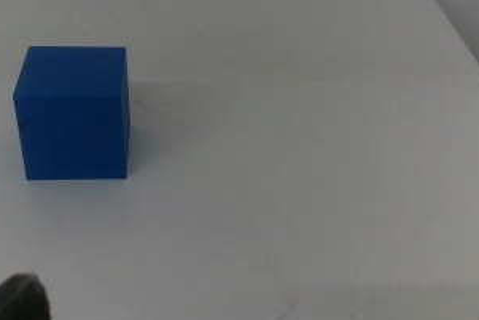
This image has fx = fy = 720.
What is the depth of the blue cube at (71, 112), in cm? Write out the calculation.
True size ≈ 7.1 cm
Opposite edges: (71, 46), (71, 179)
Size in pixels = 179 - 46 = 133 px
Depth = focal length * true size / size in pixels = 720 * 7.1 / 133 = 38.4 cm
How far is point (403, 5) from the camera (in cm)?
60.3
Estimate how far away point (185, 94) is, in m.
0.461
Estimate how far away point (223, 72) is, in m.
0.490
